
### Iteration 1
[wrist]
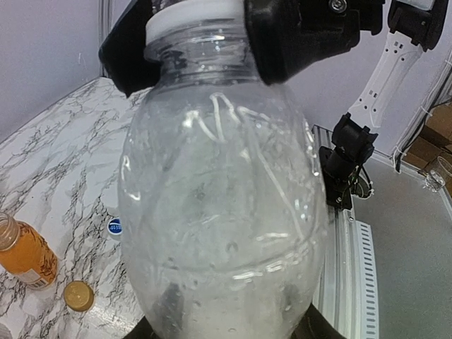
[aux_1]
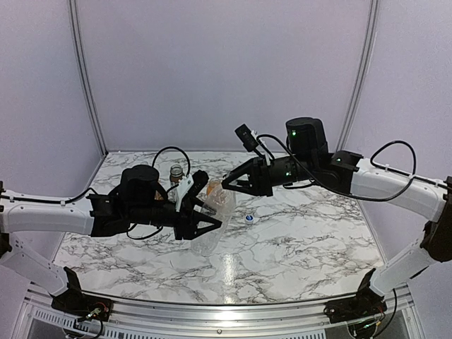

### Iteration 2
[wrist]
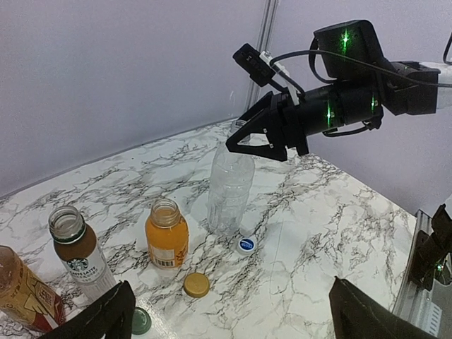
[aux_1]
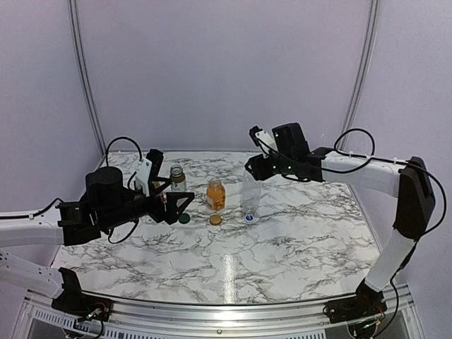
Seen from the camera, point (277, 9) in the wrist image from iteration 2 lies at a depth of 701 millimetres.
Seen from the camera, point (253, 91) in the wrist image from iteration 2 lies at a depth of 888 millimetres.
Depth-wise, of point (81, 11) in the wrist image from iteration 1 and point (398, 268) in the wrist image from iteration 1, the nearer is point (398, 268) in the wrist image from iteration 1.
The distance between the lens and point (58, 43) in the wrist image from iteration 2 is 354 millimetres.
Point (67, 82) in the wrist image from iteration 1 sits 564 millimetres from the camera.
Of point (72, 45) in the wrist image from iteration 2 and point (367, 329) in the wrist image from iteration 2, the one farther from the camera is point (72, 45) in the wrist image from iteration 2.
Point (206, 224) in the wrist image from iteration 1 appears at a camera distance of 61 millimetres.
